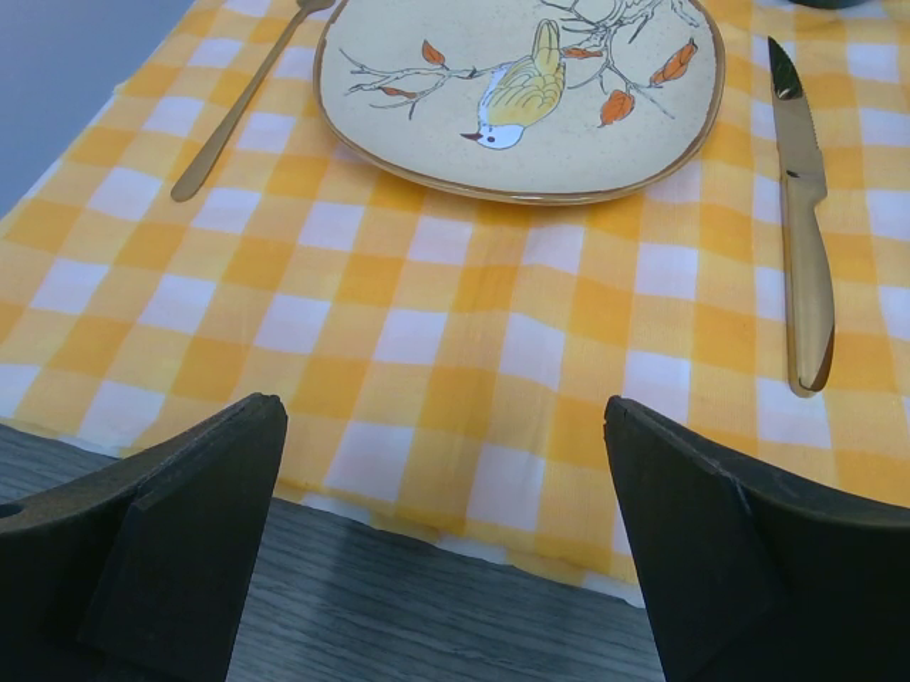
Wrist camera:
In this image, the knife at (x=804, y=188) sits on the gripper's right.
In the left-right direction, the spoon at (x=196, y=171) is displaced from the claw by 12 centimetres to the left.
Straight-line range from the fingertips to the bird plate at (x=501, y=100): 19 centimetres.
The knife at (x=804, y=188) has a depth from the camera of 25 centimetres.
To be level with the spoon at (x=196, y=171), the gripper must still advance 15 centimetres.
